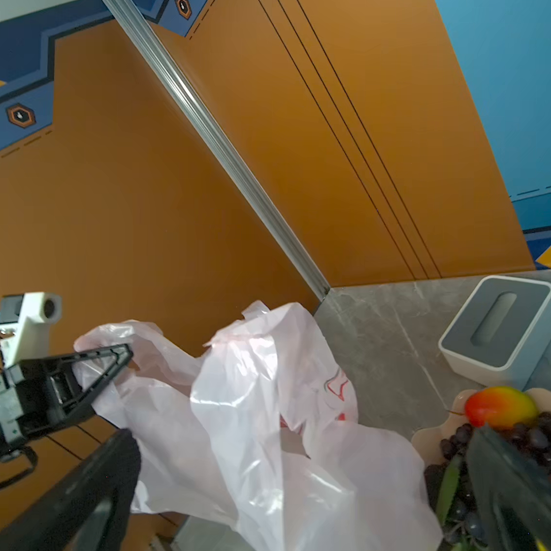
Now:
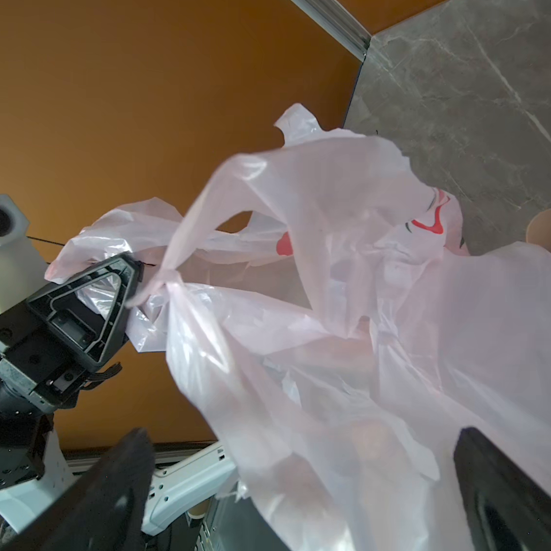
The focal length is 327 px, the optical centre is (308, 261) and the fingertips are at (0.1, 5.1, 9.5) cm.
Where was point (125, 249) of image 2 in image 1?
[130, 341]
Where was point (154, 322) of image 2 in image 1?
[122, 398]
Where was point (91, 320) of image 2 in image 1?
[74, 386]
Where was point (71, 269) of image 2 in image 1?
[87, 345]
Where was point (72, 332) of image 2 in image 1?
[58, 390]
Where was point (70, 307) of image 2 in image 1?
[66, 372]
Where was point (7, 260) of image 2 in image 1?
[36, 334]
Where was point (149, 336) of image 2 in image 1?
[112, 406]
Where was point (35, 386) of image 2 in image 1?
[19, 416]
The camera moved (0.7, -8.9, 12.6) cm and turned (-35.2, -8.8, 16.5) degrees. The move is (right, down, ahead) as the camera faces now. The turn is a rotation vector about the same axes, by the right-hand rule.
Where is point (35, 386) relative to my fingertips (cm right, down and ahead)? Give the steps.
In image 1: (19, 416)
Lens distortion: small
Corrected for the turn = (19, 416) rotated by (35.2, 8.8, -16.5) degrees = (144, 255)
Shift in y = 255 − 386 = -131 px
Pixels from centre = 255 − 261 = -6 px
Depth = (focal length × move down − pixels from centre × move ahead) ÷ shift = (327 × (-8.9) − (-6) × 12.6) ÷ (-131) = (-2910.3 − (-75.6)) ÷ (-131) = -2834.7 ÷ (-131) = 21.6 cm
Right of the camera ≈ -18.1 cm
Down from the camera ≈ 7.8 cm
Offset = (right, down, depth) − fingertips = (-18.1, 7.8, 21.6) − (0.1, 5.1, 9.5) = (-18.2, 2.7, 12.1) cm
Is that point where the fingertips would close? no
